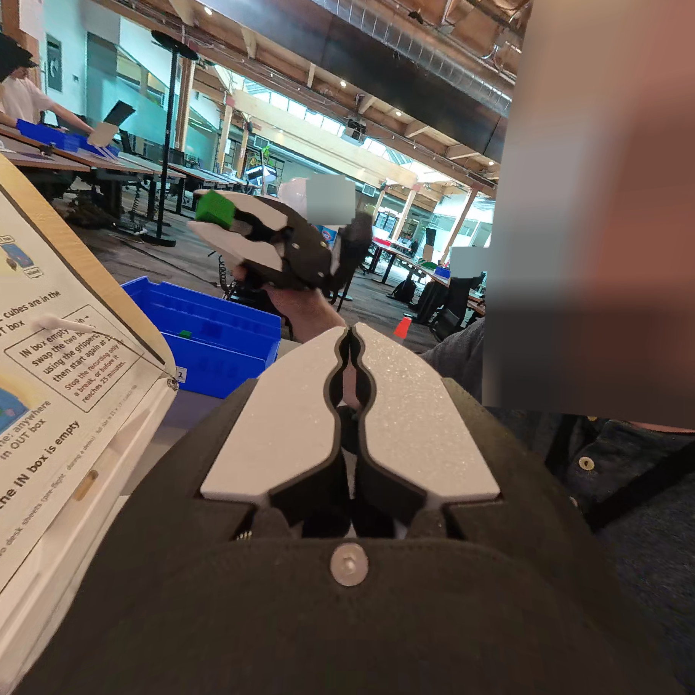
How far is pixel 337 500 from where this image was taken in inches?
15.46

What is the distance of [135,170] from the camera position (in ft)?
9.818

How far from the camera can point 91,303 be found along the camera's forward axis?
24.4 cm

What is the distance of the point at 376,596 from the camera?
45 millimetres

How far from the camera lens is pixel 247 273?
330 millimetres

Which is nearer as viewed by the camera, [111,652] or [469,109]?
[111,652]

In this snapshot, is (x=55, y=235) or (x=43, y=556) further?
(x=55, y=235)

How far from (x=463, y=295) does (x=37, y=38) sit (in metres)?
4.601

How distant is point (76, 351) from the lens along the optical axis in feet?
0.688

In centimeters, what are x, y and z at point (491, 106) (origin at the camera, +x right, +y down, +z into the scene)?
(161.4, -267.1, 347.4)

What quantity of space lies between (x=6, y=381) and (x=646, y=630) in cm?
45.5

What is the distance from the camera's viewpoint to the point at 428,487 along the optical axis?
0.207 ft

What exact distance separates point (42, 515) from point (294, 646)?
0.180 metres

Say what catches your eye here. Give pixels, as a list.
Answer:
- blue box (221, 344)

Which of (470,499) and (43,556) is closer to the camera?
(470,499)

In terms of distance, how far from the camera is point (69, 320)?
0.718ft

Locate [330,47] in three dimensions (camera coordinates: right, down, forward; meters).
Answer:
(-0.171, -3.213, 3.388)

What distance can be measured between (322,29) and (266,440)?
15.207ft
